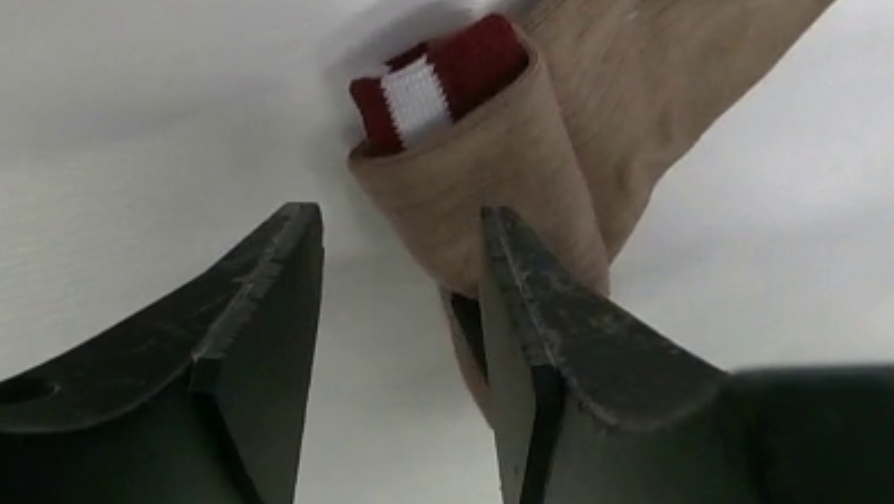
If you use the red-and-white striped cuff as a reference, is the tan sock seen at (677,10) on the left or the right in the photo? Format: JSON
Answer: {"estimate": "right"}
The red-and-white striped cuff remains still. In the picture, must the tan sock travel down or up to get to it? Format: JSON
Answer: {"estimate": "down"}
